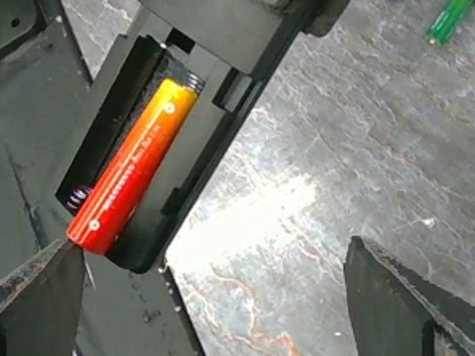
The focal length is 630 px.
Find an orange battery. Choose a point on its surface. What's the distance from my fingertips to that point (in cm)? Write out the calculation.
Where the fingertips would meet: pixel (212, 251), depth ≈ 14.9 cm
Orange battery: pixel (132, 161), depth ≈ 14.1 cm
Ahead = object depth − fingertip depth = 14.1 − 14.9 = -0.8 cm
Right of the fingertips ≈ -1.8 cm
Down from the fingertips ≈ -2.1 cm
Total distance = √(ahead² + right² + down²) = √((-0.8)² + (-1.8)² + (-2.1)²) = 2.9 cm
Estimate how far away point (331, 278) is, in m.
0.296
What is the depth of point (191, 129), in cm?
13.9
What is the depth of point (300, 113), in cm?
31.9
